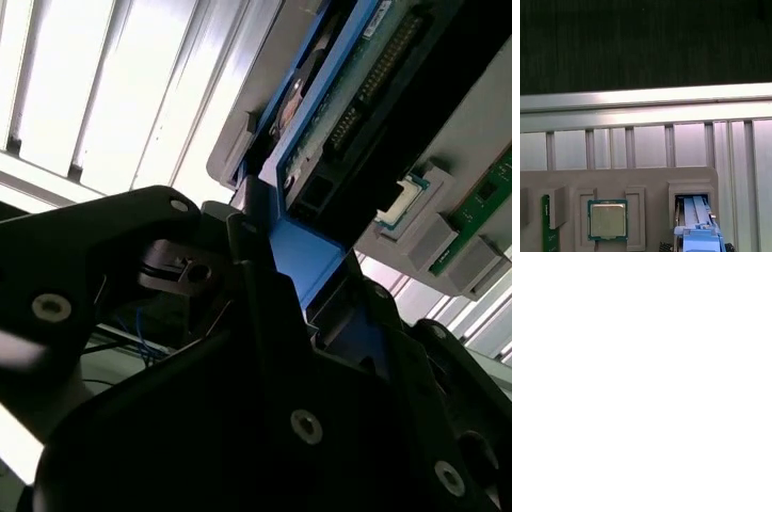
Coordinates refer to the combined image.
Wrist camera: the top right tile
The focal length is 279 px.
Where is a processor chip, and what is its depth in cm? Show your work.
Pixel: (607, 219)
Edge pixels: (607, 200), (607, 240)
Apparent size = 240 − 200 = 40 px
Physical size ≈ 3.8 cm
Depth = focal length × physical size / apparent size = 279 × 3.8 / 40 = 26.5 cm
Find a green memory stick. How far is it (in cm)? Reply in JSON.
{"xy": [546, 244], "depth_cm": 24.3}
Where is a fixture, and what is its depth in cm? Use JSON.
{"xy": [534, 180], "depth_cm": 26.4}
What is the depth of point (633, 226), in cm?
25.8
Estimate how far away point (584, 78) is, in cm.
108.3
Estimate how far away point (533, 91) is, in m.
1.08
